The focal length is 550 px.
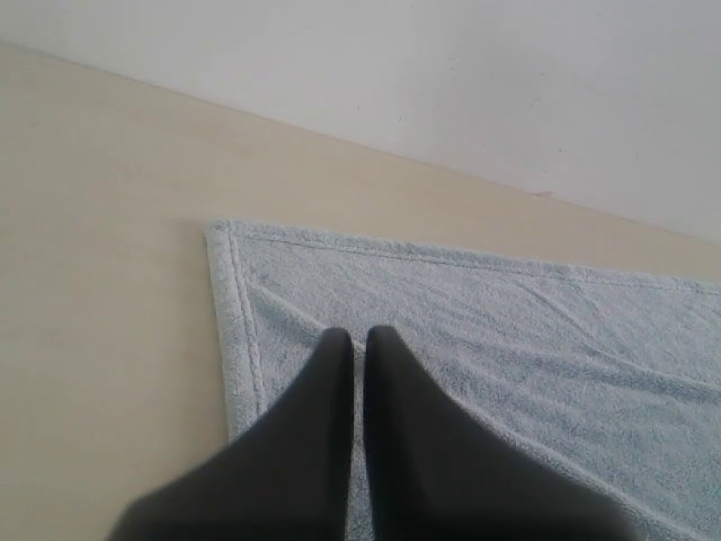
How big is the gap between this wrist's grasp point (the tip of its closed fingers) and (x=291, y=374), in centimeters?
23.6

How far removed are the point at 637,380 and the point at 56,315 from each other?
42.2cm

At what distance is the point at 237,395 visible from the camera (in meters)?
0.324

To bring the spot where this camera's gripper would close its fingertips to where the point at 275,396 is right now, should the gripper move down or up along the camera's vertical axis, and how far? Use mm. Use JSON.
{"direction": "down", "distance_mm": 58}

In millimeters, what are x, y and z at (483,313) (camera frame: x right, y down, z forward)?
(104, 57, 458)

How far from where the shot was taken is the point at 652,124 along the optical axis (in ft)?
2.265

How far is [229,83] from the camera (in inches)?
25.59

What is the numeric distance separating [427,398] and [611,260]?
62.5cm

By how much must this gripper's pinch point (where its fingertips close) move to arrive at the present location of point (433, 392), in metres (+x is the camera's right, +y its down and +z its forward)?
(0.010, -0.008, -0.031)

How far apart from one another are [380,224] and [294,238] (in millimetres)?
110

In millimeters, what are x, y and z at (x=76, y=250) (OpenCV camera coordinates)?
(-193, 4, 382)

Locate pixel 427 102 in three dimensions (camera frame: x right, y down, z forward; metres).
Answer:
(0.083, -0.172, 0.665)

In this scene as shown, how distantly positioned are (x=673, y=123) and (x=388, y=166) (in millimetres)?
357

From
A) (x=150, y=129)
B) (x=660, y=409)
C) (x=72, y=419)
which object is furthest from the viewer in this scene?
(x=150, y=129)

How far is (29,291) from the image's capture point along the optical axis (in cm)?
34.2

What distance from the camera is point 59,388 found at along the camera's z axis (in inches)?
11.62

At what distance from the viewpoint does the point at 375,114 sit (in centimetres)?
67.4

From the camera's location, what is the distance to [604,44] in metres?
0.623

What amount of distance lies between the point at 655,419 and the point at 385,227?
274mm

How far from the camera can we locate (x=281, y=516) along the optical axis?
52mm

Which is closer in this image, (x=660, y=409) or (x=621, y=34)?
(x=660, y=409)

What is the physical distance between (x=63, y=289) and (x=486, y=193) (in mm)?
494

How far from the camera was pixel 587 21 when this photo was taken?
23.90 inches

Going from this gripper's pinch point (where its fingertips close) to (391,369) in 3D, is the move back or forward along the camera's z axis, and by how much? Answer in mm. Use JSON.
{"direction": "back", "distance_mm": 25}

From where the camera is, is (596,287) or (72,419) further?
(596,287)

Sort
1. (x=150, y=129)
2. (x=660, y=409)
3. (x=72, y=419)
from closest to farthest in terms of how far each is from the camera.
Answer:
(x=72, y=419) < (x=660, y=409) < (x=150, y=129)

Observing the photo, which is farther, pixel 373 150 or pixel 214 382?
pixel 373 150
